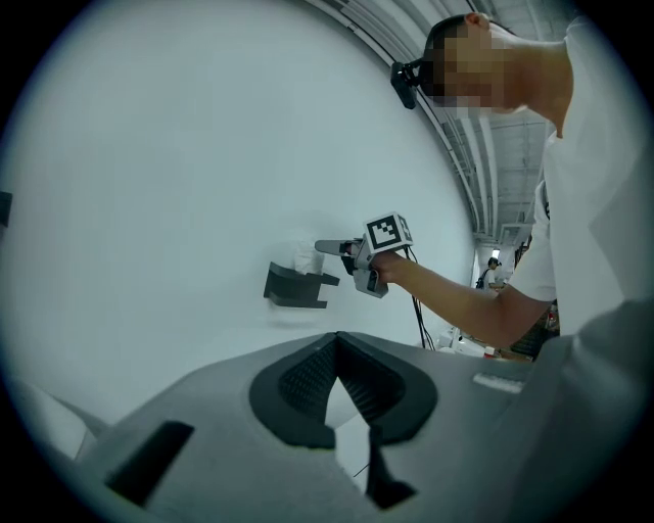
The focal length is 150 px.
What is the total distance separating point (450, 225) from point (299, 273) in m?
1.659

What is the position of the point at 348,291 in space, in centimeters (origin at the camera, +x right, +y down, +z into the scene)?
(7.0, 11.7, 55.3)

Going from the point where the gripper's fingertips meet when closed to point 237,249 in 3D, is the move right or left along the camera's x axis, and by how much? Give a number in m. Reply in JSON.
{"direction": "left", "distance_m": 0.225}

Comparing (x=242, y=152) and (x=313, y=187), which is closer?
(x=242, y=152)

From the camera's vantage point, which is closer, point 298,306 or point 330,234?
point 298,306

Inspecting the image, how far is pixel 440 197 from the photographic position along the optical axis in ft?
3.647

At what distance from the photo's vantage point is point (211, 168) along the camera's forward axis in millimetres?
270

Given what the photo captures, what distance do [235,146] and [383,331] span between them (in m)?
0.926

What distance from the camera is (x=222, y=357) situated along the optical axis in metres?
0.315

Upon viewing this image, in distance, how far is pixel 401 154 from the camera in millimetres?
709

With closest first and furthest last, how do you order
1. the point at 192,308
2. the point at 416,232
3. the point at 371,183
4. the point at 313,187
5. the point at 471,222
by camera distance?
the point at 192,308 → the point at 313,187 → the point at 371,183 → the point at 416,232 → the point at 471,222

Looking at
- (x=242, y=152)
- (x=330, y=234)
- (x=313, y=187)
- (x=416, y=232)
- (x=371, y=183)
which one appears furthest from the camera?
(x=416, y=232)

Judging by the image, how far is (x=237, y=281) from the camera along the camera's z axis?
33.6cm

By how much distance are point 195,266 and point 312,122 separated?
533mm

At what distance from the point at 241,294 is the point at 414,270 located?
386 mm

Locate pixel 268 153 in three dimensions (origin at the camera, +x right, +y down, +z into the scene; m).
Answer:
(-0.161, -0.279, 0.343)

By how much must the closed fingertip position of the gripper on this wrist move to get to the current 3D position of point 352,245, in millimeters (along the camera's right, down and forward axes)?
(36, -81, 193)

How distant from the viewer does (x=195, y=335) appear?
0.911 ft

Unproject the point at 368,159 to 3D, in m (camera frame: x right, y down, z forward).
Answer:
(0.158, -0.411, 0.561)

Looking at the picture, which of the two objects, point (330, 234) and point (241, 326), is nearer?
point (241, 326)

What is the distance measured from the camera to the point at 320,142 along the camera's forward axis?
427 millimetres

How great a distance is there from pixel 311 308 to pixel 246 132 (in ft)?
1.744

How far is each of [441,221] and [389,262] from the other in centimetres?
124.9

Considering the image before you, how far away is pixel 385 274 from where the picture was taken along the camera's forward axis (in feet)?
0.948

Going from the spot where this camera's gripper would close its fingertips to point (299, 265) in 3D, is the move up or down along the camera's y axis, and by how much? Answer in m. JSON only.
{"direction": "up", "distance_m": 0.040}

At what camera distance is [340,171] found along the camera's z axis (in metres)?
0.486

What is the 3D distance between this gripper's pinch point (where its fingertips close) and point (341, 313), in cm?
45.5
